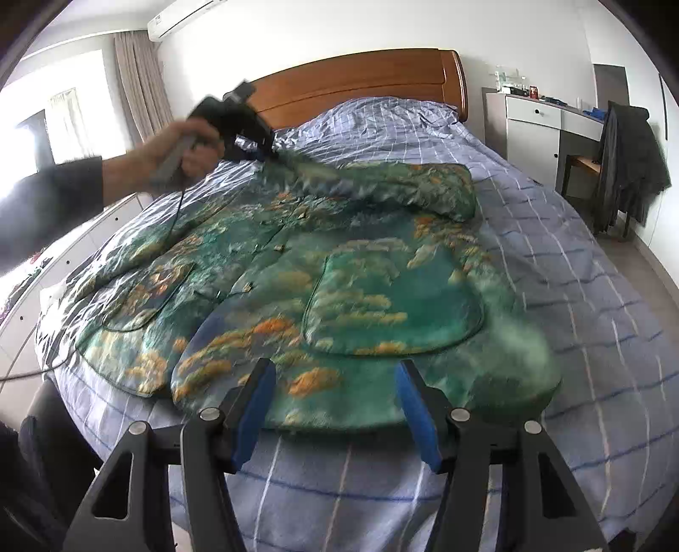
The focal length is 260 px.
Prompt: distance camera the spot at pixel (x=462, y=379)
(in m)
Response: 0.122 m

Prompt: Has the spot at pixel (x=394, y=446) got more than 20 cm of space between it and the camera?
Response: Nope

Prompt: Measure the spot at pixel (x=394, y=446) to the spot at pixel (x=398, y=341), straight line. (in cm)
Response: 6.8 cm

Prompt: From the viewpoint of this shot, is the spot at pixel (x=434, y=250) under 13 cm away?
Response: Nope

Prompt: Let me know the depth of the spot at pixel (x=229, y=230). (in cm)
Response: 40.4 cm

